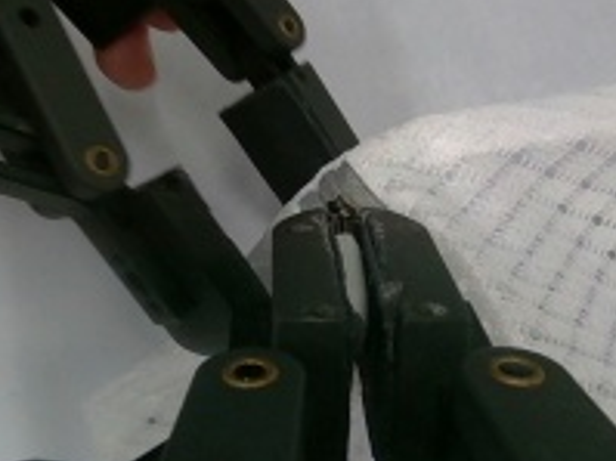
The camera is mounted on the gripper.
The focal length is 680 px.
The distance of the surface at (363, 75) from the surface at (345, 171) is about 0.086 metres.
Of the surface at (416, 41) and the surface at (301, 406), the camera is farther from the surface at (416, 41).
The image puts the surface at (345, 171) at a depth of 0.117 metres.
distance from the surface at (416, 41) to the surface at (366, 187) is roughly 0.099 metres
Measured from the camera, the surface at (530, 100) is 0.180 metres away.
The depth at the surface at (366, 187) is 0.114 metres.
From the surface at (530, 100) to the surface at (301, 406) it is 0.139 metres.
Measured from the camera, the surface at (363, 75) is 0.195 metres away.
